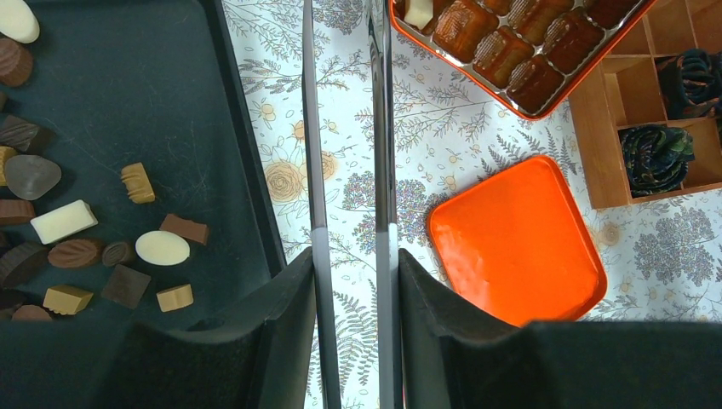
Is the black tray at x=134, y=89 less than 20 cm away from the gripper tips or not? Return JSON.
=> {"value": false}
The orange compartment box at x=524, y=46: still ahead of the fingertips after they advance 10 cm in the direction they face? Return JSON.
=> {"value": true}
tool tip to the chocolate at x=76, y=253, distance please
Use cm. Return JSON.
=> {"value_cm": 25.5}
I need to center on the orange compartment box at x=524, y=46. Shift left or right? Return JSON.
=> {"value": "right"}
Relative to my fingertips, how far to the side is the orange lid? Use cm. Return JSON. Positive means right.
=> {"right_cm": 16.6}
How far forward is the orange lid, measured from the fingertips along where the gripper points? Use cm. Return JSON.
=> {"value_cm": 15.9}
